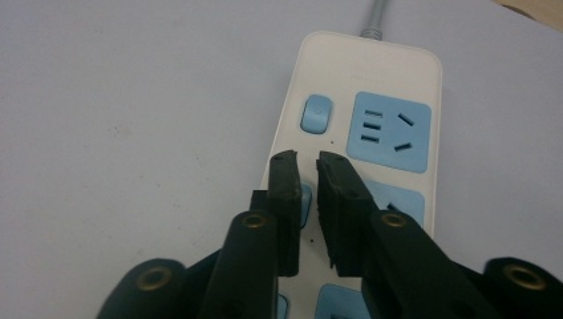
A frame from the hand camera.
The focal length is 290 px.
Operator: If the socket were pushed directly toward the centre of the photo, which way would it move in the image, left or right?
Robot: Left.
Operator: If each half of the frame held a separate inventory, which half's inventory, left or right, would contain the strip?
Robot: Right.
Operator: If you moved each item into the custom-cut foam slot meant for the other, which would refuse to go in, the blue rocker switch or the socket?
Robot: The socket.
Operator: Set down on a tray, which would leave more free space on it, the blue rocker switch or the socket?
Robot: The blue rocker switch.
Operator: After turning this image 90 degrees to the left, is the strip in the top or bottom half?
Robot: Top.
